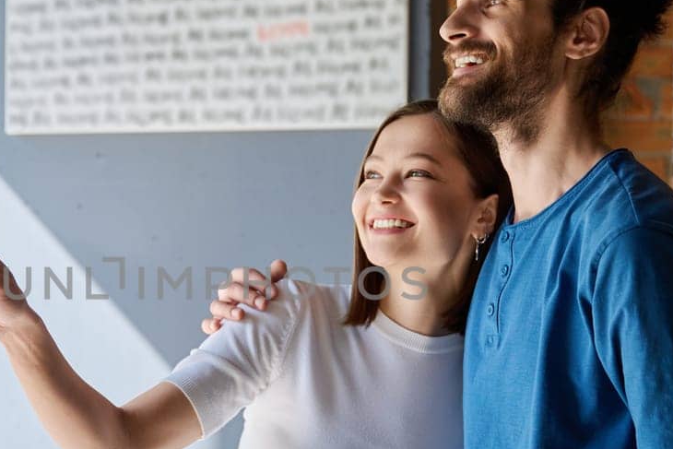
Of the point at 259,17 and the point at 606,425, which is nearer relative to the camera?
the point at 606,425

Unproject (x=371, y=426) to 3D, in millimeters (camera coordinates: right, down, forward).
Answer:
(41, 241, 1676)

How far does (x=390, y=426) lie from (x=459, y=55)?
44 cm

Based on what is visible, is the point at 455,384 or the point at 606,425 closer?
the point at 606,425

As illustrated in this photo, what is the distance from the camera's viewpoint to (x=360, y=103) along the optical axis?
3.14 m

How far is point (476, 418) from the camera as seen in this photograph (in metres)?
1.58

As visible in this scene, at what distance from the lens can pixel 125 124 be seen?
3231 millimetres

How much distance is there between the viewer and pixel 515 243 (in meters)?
1.61

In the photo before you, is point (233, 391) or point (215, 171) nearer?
point (233, 391)

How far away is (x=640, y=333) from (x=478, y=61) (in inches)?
15.7

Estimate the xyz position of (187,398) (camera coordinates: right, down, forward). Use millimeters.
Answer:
(-178, 208, 1662)

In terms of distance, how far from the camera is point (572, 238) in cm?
149

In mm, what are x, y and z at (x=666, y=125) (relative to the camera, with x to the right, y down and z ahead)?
(1005, -300, 4422)

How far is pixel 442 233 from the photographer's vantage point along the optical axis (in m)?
1.75

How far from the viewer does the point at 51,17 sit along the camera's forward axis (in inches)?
129

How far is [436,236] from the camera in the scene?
5.71 ft

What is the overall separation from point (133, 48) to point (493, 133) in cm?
173

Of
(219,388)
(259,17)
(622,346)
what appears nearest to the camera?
(622,346)

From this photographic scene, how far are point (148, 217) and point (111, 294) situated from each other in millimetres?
206

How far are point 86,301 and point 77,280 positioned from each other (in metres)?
0.05

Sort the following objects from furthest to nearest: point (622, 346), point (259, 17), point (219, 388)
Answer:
point (259, 17) → point (219, 388) → point (622, 346)

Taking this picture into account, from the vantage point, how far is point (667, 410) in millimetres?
1354

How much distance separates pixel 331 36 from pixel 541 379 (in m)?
1.81
